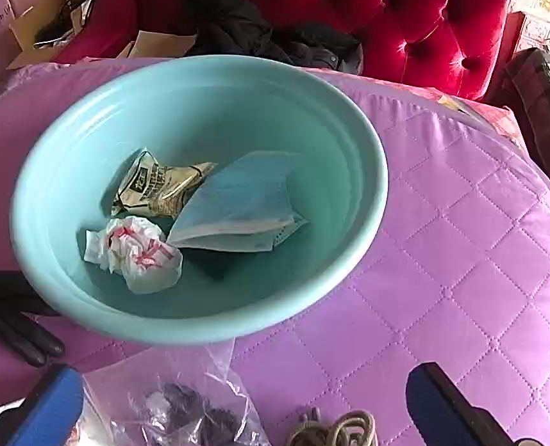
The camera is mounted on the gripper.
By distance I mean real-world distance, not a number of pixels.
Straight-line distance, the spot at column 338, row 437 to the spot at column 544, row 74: 49.5 inches.
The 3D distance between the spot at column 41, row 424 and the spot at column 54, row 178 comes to 9.9 inches.
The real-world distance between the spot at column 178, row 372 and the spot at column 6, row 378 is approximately 6.6 inches.
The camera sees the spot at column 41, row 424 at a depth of 3.0 inches.
